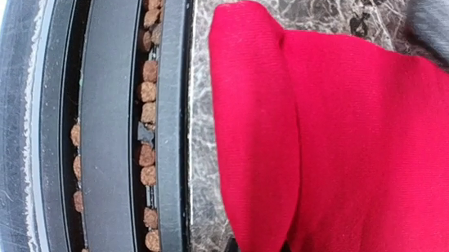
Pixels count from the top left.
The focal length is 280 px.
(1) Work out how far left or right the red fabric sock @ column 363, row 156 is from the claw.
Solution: right 36 millimeters
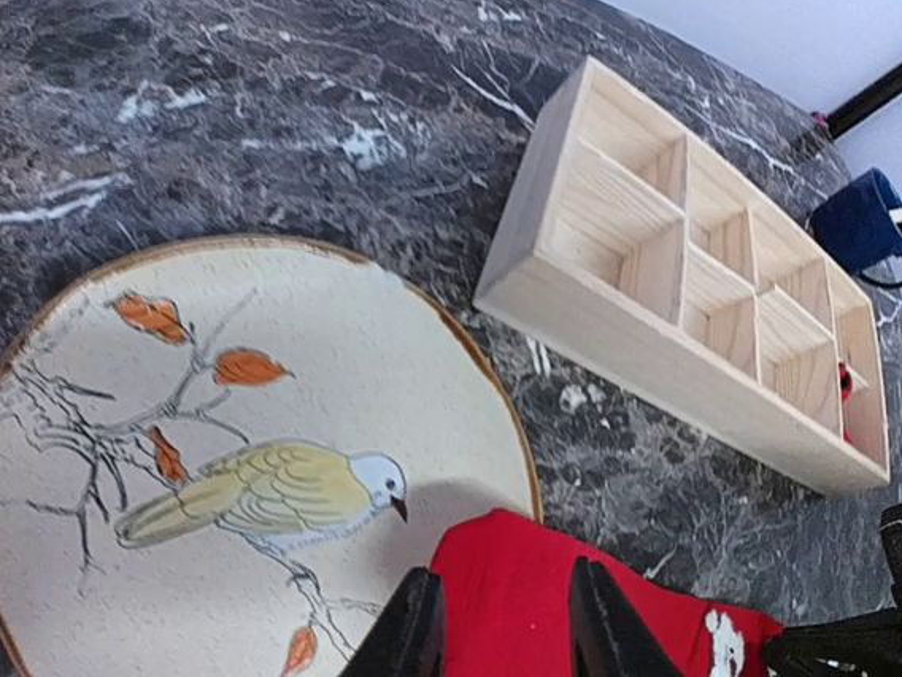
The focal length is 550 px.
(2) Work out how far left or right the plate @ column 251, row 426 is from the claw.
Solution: left 86 millimeters
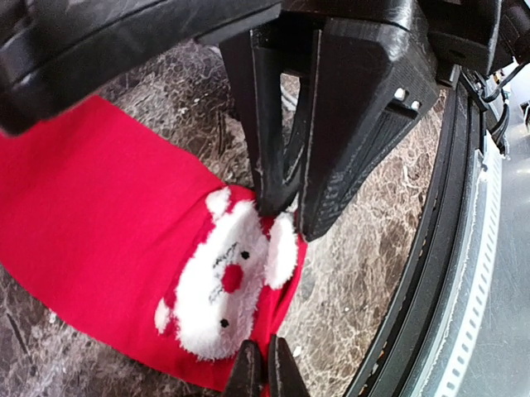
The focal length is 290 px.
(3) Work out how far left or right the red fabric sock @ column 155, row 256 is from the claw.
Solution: left 40 millimeters
